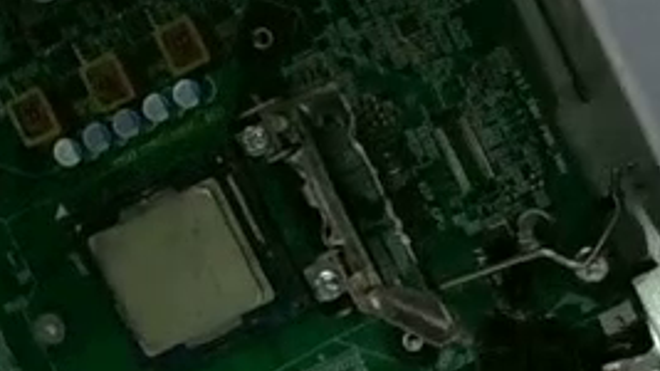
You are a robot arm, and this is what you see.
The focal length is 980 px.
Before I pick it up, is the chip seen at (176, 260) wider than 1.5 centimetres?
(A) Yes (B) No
(A)
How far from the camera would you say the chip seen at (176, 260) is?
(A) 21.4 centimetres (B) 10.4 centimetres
(A)
